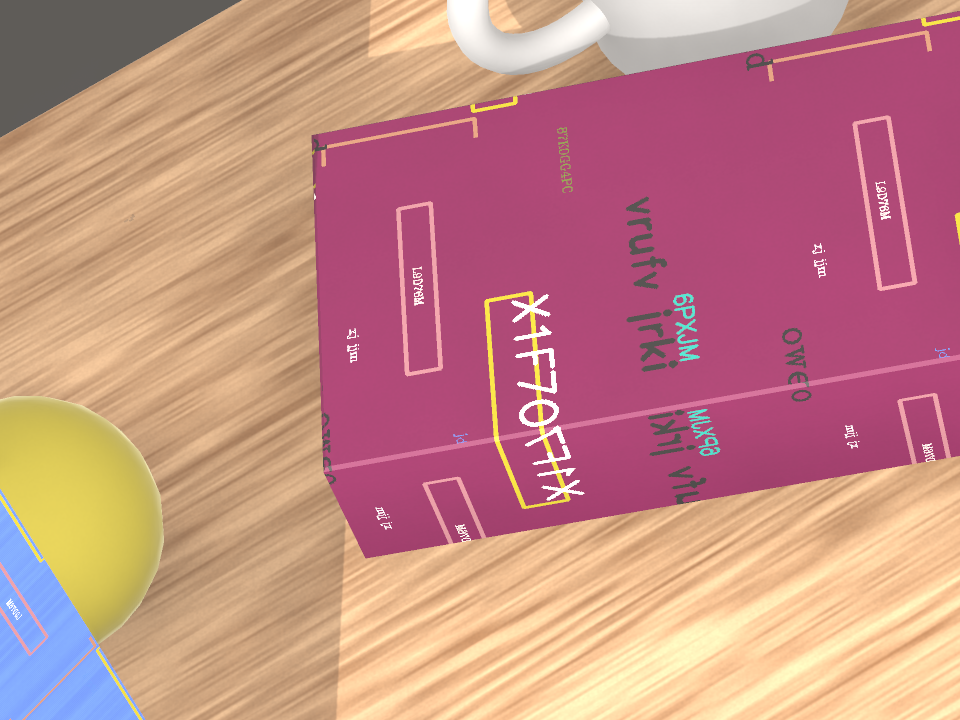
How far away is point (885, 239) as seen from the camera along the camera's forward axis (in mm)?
777

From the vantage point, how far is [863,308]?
0.768 m

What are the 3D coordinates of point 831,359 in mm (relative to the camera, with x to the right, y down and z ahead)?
(76, 0, 762)

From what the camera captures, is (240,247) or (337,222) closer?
(337,222)

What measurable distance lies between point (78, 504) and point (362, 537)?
68mm

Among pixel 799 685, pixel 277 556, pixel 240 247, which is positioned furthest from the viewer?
pixel 240 247

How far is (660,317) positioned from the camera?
779 millimetres

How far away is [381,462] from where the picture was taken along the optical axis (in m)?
0.775

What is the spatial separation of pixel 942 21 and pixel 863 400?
0.099 metres

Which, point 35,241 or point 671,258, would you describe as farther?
point 35,241

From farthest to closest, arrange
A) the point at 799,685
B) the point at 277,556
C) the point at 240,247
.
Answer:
the point at 240,247, the point at 277,556, the point at 799,685

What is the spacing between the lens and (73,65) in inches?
81.25

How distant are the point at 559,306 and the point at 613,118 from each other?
0.054 meters

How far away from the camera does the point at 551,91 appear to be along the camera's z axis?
824mm

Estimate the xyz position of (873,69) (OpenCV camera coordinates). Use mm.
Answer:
(90, -67, 805)

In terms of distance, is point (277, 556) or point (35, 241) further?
point (35, 241)

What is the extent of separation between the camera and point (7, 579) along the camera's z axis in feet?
1.954

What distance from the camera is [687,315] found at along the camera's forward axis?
77.8cm

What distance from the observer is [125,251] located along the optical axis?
2.876 feet

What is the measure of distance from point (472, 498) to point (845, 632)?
89 millimetres

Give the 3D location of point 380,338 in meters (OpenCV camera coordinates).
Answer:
(-0.023, -0.005, 0.794)

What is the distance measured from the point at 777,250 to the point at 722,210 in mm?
18
